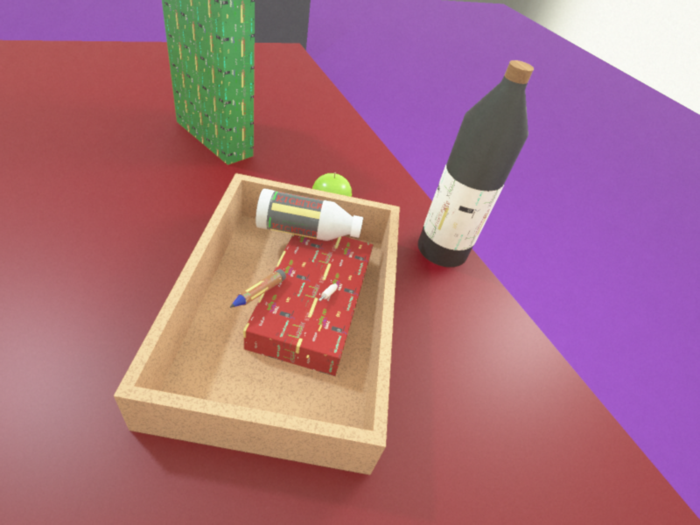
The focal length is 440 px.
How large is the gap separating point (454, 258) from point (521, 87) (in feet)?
0.892

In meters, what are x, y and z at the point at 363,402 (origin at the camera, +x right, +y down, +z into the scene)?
(0.016, 0.167, 0.525)

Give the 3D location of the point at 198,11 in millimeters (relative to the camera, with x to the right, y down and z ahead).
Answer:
(-234, -387, 678)

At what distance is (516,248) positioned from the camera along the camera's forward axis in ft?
7.239

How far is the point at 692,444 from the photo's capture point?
1.575 meters

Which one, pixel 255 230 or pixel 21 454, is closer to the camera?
pixel 21 454

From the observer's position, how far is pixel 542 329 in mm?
1848

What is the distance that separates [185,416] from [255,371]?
0.118 meters

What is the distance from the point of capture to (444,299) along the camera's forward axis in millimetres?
669

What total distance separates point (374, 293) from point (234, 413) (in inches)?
11.48

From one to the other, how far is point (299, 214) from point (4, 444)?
1.334 feet

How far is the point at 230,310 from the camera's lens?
0.587m

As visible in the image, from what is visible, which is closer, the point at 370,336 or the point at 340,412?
the point at 340,412

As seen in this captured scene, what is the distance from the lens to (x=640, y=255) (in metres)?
2.331

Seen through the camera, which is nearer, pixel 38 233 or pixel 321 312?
pixel 321 312

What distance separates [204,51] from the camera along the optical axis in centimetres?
71.2

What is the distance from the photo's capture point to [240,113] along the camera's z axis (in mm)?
769
